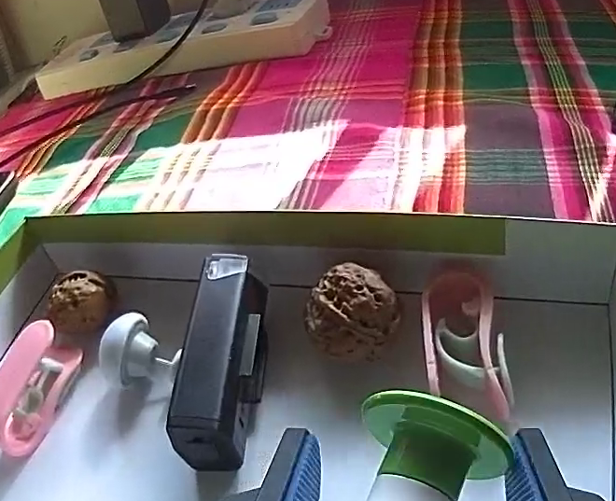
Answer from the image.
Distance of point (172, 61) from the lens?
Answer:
Roughly 40.8 cm.
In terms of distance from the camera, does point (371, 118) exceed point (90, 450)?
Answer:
Yes
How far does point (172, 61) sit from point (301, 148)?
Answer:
About 18.5 cm, straight-line.
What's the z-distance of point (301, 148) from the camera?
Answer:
It's 28.3 cm away.
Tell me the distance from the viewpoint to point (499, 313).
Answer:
Maybe 17.7 cm.
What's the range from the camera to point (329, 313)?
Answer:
16.5 cm.
